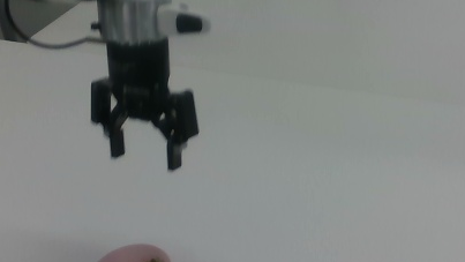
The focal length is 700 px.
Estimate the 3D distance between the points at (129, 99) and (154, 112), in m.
0.039
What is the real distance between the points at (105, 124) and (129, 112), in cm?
4.7
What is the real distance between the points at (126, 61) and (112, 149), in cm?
14.3
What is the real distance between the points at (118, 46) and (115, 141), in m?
0.143
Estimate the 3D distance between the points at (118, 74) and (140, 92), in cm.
4.0
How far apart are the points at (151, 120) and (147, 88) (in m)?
0.039
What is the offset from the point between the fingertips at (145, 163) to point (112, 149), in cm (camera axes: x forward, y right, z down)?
1.0, -4.5, -1.7
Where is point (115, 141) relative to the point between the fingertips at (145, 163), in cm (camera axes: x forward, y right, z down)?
1.1, -4.0, -2.8
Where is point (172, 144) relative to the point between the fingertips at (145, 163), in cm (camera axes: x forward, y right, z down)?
-4.2, 3.8, -2.6
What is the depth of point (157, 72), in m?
0.830
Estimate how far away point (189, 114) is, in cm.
83.9
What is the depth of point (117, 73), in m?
0.829
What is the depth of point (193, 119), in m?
0.845
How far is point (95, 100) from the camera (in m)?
0.896
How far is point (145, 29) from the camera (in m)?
0.802
